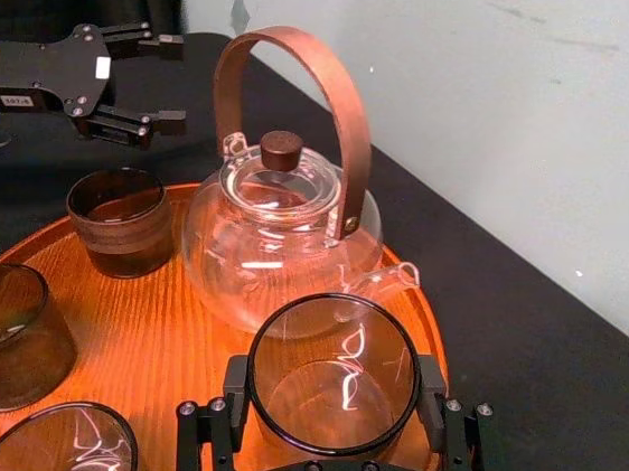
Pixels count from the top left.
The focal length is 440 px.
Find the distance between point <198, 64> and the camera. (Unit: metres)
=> About 0.679 m from the camera.
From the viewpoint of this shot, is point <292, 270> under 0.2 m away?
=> no
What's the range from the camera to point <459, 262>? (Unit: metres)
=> 0.381 m, roughly.
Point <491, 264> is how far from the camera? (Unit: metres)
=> Maybe 0.382 m.
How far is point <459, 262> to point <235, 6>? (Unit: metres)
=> Best guess: 0.595 m.
